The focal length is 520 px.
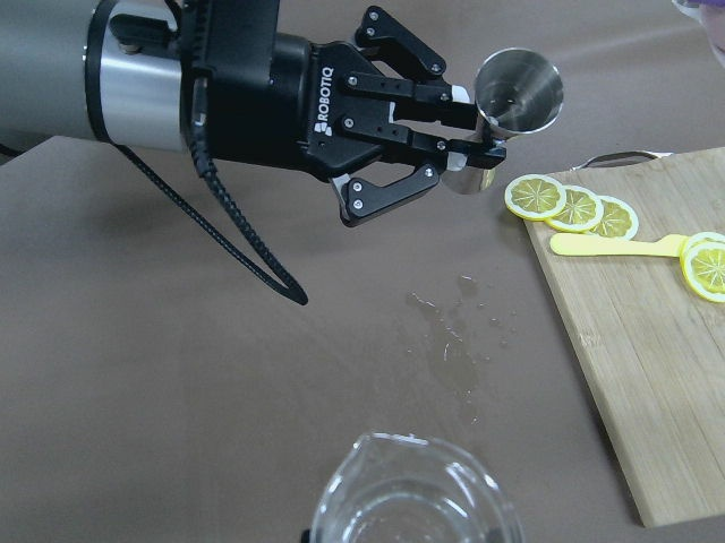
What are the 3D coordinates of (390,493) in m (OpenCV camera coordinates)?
(0.019, 0.165, 0.384)

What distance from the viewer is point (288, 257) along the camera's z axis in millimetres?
523

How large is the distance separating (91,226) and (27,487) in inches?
10.28

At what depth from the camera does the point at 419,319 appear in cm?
47.9

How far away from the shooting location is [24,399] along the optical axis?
0.456 m

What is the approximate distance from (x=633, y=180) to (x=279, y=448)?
1.403ft

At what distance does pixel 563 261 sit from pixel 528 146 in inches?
6.47

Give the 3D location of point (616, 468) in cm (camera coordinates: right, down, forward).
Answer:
(19.5, 15.4, 40.3)

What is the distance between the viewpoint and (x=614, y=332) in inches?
17.54

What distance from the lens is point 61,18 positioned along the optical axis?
26.1cm

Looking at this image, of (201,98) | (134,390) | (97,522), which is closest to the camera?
(201,98)

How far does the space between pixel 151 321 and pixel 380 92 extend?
317 millimetres

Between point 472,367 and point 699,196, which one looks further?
point 699,196

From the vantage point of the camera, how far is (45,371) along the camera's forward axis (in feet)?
1.542

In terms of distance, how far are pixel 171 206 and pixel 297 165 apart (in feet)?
0.992

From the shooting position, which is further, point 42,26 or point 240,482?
point 240,482

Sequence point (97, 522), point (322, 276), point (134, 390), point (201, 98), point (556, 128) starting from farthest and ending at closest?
point (556, 128) > point (322, 276) > point (134, 390) > point (97, 522) > point (201, 98)

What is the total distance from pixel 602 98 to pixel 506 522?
1.594 feet

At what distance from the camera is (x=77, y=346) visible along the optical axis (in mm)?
481

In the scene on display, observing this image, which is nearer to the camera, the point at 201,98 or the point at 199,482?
the point at 201,98

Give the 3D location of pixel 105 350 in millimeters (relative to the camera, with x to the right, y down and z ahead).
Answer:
(-236, 74, 479)

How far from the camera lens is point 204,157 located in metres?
0.247

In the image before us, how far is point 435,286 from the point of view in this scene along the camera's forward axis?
0.496m
